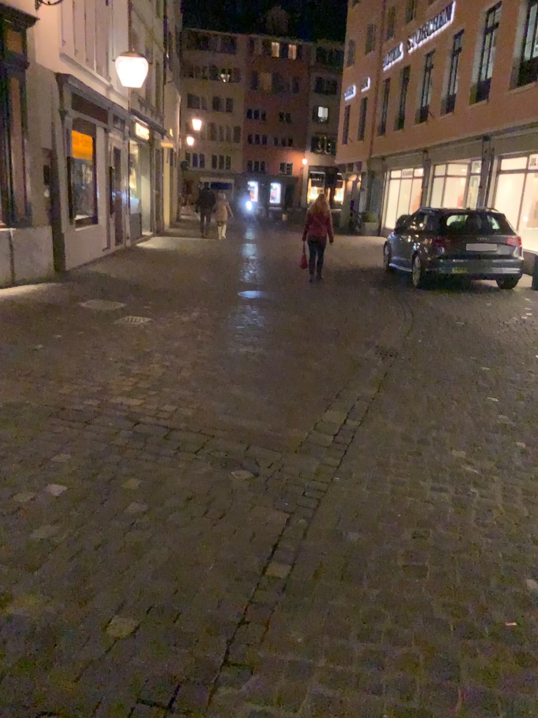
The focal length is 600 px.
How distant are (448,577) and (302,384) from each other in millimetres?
2475

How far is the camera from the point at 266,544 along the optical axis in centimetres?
250

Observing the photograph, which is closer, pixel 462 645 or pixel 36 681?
pixel 36 681

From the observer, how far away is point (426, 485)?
305cm

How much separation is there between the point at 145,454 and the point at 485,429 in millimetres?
2173

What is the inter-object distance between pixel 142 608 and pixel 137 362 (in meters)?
3.02

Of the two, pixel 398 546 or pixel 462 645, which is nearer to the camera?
pixel 462 645

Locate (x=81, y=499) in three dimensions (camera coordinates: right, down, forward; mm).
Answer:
(-847, 672, 2705)

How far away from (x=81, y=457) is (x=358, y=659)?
5.97ft

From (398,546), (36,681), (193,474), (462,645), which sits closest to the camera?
(36,681)

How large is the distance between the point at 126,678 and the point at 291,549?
889 millimetres

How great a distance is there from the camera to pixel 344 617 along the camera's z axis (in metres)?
2.06

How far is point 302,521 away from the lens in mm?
2691

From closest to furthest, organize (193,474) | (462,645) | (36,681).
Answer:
(36,681)
(462,645)
(193,474)

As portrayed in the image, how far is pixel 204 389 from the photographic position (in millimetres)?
4340

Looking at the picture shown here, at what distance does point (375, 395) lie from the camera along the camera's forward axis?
4.47m

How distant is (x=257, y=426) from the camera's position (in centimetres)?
375

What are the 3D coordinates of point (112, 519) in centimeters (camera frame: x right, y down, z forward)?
(-67, 72, 257)

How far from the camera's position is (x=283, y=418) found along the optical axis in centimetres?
393

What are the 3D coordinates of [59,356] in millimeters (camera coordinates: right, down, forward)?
(-1725, 42, 4918)

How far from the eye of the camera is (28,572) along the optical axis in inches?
85.7

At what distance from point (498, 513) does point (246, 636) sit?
140 centimetres
